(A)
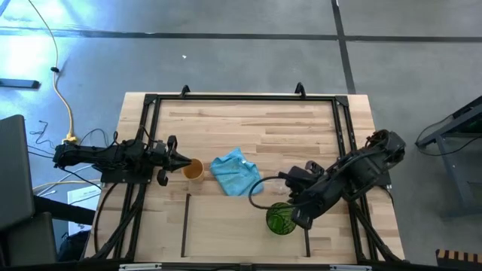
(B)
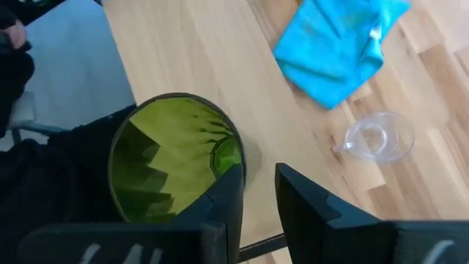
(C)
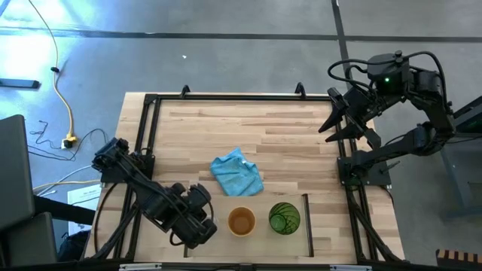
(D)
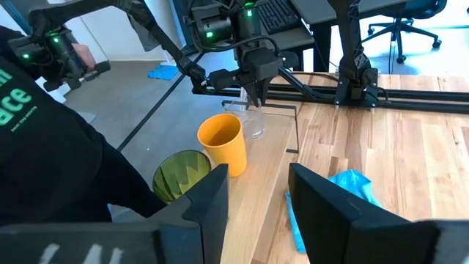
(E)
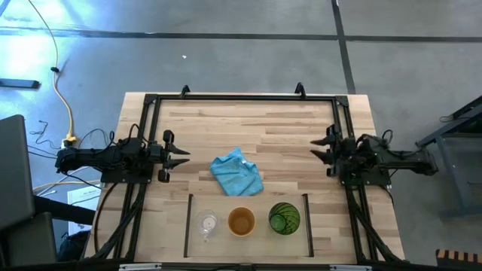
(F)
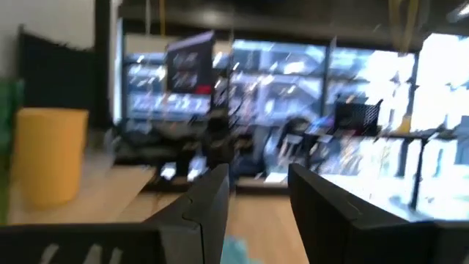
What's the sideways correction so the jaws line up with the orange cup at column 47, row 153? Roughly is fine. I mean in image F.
25 centimetres to the left

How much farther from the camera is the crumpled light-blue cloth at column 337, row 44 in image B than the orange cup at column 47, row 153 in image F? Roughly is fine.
12 centimetres

